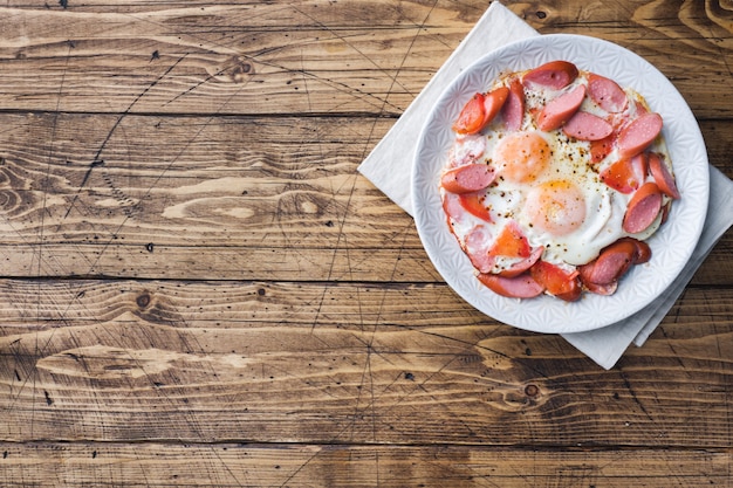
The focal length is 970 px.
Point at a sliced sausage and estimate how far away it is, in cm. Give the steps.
Pixel: (612, 265)
Edges: (584, 286), (645, 242)
Apparent span = √((645 − 584)² + (286 − 242)²) = 75 px
Physical span ≈ 6.3 cm
Distance from the camera = focal length × physical span ÷ apparent span = 970 × 6.3 ÷ 75 = 81.5 cm
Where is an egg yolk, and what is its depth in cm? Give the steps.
Pixel: (555, 207)
Edges: (525, 205), (584, 210)
Apparent span = √((584 − 525)² + (210 − 205)²) = 59 px
Physical span ≈ 5.0 cm
Distance from the camera = focal length × physical span ÷ apparent span = 970 × 5.0 ÷ 59 = 82.2 cm
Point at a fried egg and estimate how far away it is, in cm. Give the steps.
Pixel: (547, 186)
Edges: (458, 135), (645, 238)
Apparent span = √((645 − 458)² + (238 − 135)²) = 213 px
Physical span ≈ 18.1 cm
Distance from the camera = focal length × physical span ÷ apparent span = 970 × 18.1 ÷ 213 = 82.4 cm
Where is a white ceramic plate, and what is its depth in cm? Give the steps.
Pixel: (660, 242)
Edges: (433, 261), (693, 116)
Apparent span = √((693 − 433)² + (261 − 116)²) = 298 px
Physical span ≈ 25.4 cm
Distance from the camera = focal length × physical span ÷ apparent span = 970 × 25.4 ÷ 298 = 82.7 cm
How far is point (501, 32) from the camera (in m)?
0.86
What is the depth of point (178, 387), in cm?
89.2
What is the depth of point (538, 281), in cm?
82.5
